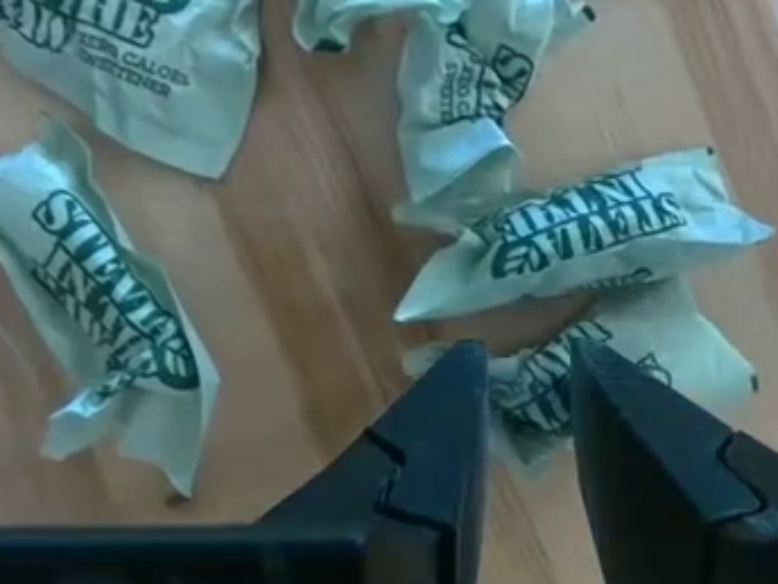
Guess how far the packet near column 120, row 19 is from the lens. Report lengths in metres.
0.105 m.
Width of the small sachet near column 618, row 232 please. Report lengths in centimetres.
Somewhere near 1.5 cm.
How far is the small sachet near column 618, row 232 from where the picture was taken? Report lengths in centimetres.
10.9 cm from the camera.
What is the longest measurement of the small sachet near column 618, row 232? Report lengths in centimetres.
Roughly 5.3 cm at its longest.
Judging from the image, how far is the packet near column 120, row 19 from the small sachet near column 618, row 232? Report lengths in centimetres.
approx 7.8 cm
